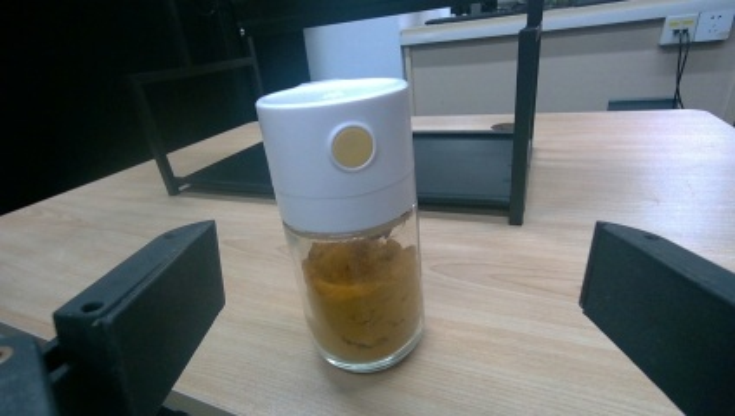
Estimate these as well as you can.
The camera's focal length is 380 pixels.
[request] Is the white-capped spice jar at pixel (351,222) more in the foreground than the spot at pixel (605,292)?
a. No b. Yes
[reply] a.
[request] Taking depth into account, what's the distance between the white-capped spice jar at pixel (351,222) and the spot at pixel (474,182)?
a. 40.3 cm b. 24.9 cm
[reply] b.
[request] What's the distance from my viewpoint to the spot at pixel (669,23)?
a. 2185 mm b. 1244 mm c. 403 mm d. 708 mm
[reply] b.
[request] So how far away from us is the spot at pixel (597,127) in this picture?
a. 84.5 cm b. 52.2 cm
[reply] b.
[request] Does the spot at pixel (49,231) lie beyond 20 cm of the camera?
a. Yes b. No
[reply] a.
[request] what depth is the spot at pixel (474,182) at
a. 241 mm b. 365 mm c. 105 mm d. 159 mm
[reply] b.
